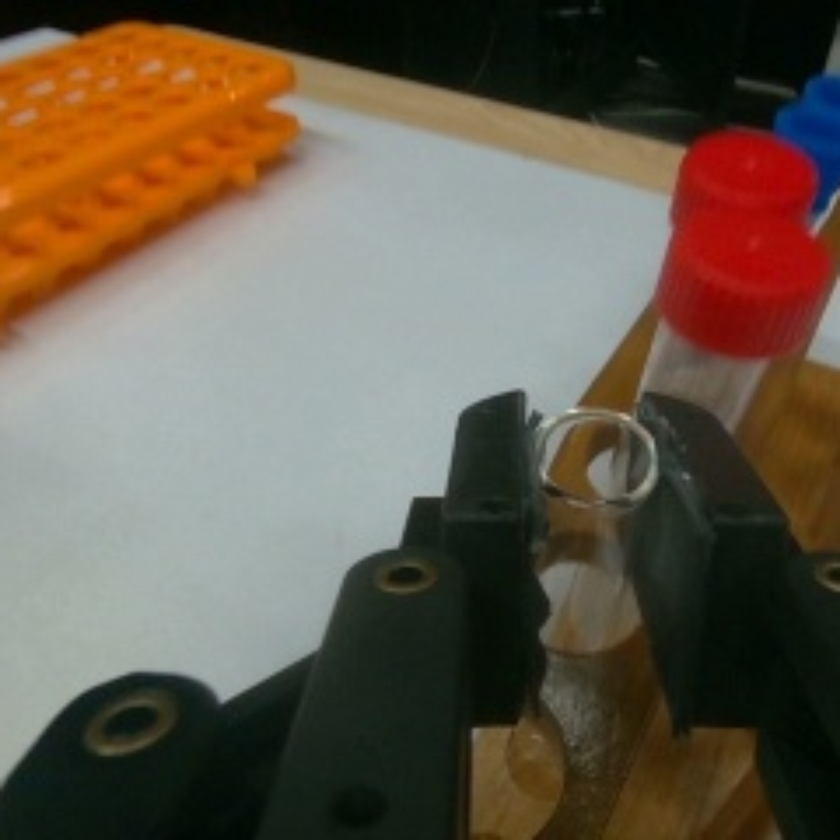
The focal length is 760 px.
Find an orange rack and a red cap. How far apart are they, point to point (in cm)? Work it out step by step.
Orange rack: pixel (26, 166), depth ~ 30.0 cm
Red cap: pixel (747, 267), depth ~ 9.4 cm
Difference across the image ~ 23.5 cm
Depth difference = 30.0 - 9.4 = 20.6 cm
Straight-line distance = sqrt(difference across the image**2 + depth difference**2) = sqrt(23.5**2 + 20.6**2) = 31.3 cm
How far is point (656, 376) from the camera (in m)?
0.092
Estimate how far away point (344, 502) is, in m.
0.236
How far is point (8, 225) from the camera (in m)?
0.277
